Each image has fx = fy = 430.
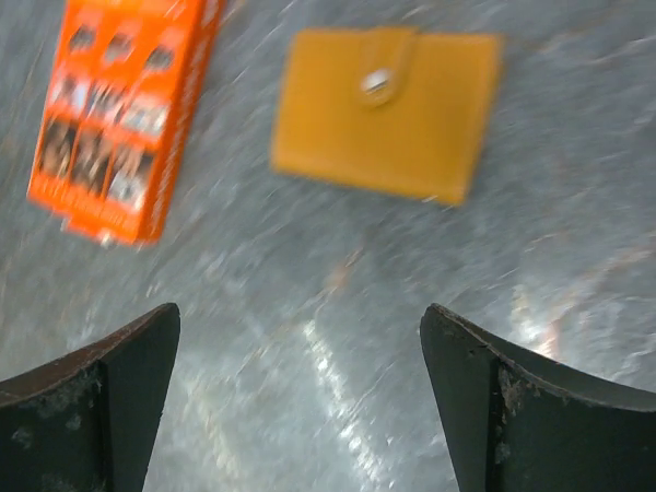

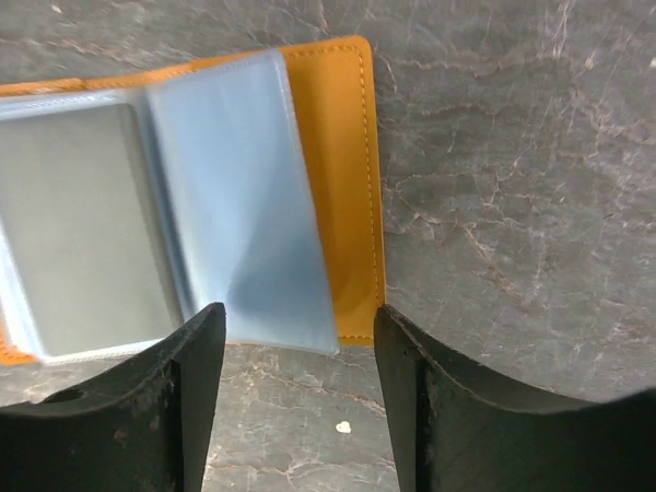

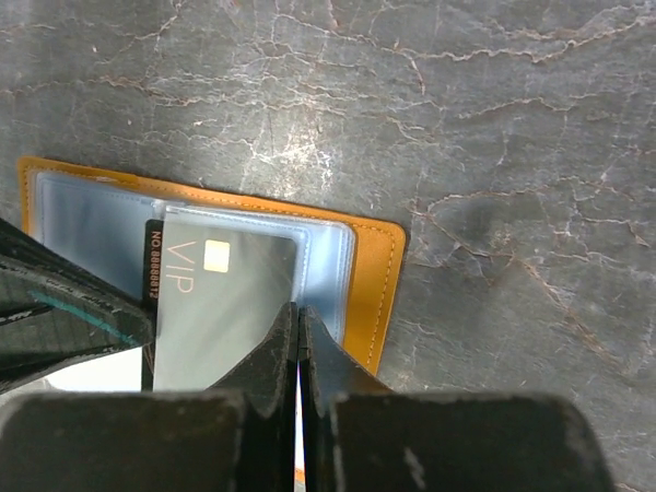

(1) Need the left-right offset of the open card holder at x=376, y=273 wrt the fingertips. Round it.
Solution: Right 0.03 m.
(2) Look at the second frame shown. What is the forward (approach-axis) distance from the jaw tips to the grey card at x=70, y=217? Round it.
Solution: 0.03 m.
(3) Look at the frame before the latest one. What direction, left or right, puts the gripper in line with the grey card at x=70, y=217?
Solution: Left.
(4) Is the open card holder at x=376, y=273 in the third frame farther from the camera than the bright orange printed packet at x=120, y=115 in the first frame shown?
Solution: No.
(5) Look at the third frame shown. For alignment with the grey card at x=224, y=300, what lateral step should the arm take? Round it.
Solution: Left 0.03 m.
